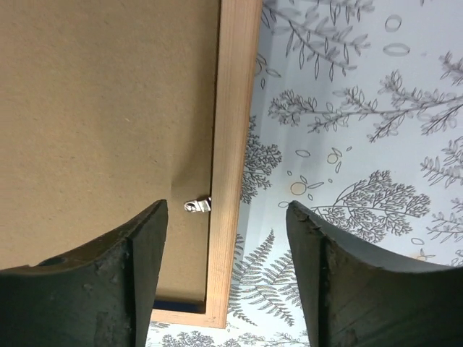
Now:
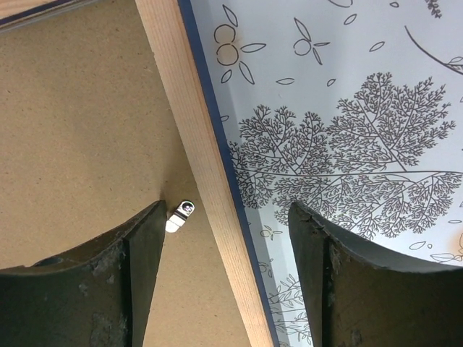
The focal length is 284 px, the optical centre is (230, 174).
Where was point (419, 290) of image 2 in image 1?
on the gripper
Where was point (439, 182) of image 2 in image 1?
out of view
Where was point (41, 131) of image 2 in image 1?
out of view
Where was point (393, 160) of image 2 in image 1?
out of view
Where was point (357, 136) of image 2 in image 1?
out of view
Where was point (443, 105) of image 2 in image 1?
out of view
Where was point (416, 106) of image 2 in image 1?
out of view
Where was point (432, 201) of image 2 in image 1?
out of view
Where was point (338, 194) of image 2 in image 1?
out of view
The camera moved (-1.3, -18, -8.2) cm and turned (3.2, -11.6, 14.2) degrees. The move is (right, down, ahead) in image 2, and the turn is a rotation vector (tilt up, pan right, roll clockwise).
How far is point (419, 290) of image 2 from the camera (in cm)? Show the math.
Same point in image 1: it moves with the camera, so can't triangulate
Depth ≈ 4.8 cm
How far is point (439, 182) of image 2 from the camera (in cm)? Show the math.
Same point in image 1: out of view, so can't triangulate
Depth ≈ 13.7 cm
